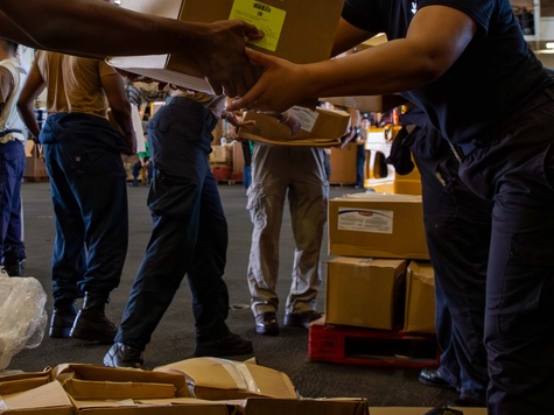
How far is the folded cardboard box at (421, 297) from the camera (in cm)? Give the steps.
Edges: (423, 263), (419, 334)
Actual size ≈ 30.2 cm
Size in the image = √((423 - 419)² + (334 - 263)²) = 71 px
Focal length ≈ 860 px
Depth = focal length × actual size / size in the image = 860 × 30.2 / 71 = 365.8 cm
